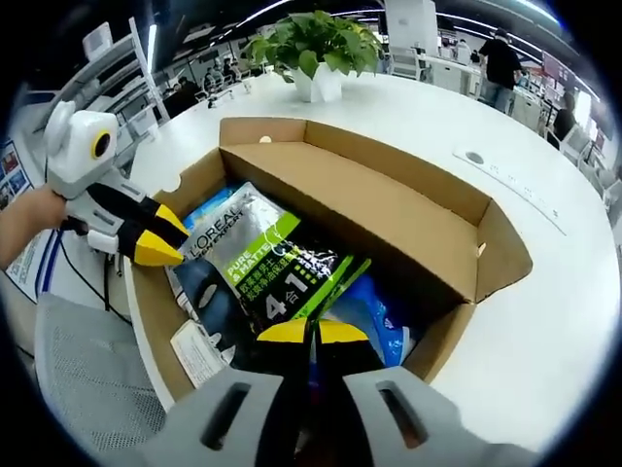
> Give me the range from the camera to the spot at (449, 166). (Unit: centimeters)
26.8 cm
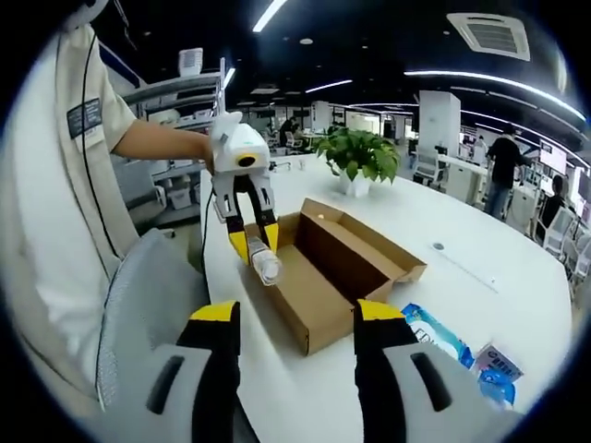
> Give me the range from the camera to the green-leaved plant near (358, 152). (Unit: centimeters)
70.0 cm
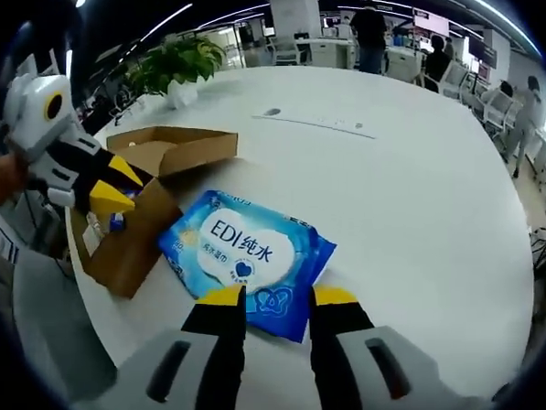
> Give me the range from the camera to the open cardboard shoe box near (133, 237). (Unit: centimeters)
18.8 cm
